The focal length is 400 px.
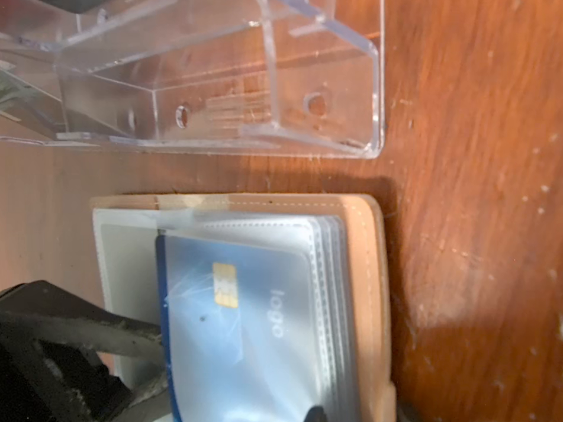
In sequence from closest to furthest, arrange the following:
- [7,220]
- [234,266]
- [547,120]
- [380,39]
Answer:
[547,120]
[380,39]
[234,266]
[7,220]

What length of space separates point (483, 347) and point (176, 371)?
9.2cm

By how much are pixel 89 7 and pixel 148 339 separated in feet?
0.311

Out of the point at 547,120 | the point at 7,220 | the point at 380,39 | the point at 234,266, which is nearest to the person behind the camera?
the point at 547,120

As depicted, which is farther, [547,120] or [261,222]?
[261,222]

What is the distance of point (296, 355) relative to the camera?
0.100 metres

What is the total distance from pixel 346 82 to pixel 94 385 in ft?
0.462

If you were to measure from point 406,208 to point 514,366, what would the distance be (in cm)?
3.7

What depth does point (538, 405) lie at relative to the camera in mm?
70

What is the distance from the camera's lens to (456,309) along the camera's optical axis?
81 mm

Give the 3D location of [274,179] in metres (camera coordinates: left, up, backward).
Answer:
(0.001, 0.009, -0.118)

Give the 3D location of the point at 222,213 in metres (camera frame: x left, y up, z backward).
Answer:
(0.016, 0.000, -0.126)

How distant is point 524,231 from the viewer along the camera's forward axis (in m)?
0.068

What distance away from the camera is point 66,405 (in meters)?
0.162

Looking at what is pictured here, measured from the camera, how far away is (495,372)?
0.076 metres

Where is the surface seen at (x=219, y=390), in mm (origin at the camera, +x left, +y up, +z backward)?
(16, -48, -121)

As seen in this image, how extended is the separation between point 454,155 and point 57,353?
0.150 m

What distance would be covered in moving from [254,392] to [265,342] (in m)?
0.016

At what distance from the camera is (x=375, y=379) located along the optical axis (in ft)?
0.302

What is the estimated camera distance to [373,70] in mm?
86

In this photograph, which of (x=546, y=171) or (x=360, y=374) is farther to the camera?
(x=360, y=374)

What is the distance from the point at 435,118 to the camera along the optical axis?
0.078 metres

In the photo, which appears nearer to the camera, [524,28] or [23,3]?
[524,28]
